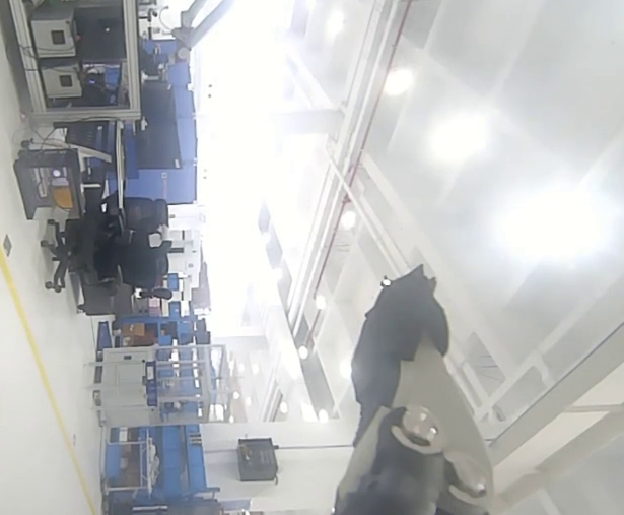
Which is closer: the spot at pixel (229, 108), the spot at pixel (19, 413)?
spot at pixel (19, 413)
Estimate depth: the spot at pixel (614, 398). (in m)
4.80
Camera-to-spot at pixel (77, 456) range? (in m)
4.15
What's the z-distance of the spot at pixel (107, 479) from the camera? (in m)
5.16
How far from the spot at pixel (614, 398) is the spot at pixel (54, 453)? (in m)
4.74
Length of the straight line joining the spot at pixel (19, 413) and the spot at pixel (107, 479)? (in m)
3.19
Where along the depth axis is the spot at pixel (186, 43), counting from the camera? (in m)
3.52
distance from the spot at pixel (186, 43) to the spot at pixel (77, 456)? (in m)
4.10
